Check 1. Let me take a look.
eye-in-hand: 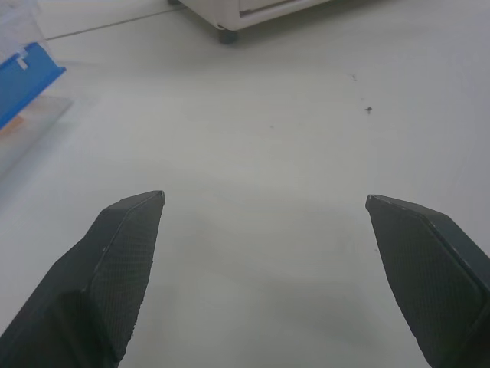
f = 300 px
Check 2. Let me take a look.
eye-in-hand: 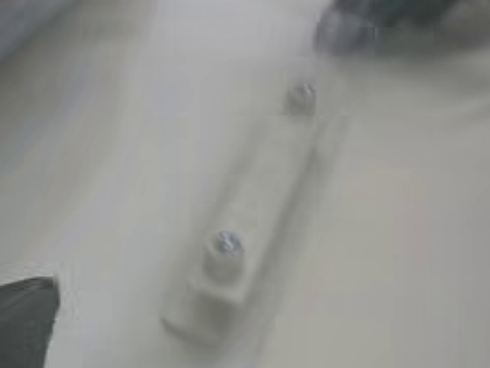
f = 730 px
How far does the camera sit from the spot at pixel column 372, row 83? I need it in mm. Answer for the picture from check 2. 353 mm.
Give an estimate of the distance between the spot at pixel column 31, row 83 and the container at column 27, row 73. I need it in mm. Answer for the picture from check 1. 6 mm.
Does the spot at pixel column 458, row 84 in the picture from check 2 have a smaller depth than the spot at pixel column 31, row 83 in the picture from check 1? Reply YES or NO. NO.
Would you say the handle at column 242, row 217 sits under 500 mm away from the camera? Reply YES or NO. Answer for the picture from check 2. YES.
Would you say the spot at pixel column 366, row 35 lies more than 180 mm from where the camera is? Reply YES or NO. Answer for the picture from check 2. YES.
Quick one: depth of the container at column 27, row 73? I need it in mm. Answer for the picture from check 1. 177 mm.
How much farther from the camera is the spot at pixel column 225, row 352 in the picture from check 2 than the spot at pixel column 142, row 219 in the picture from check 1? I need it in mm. 145 mm.
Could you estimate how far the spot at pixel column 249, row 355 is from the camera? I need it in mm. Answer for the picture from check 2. 228 mm.
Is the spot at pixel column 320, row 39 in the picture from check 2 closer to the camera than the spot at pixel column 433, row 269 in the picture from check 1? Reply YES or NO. NO.
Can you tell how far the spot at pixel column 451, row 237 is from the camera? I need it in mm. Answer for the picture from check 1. 67 mm.
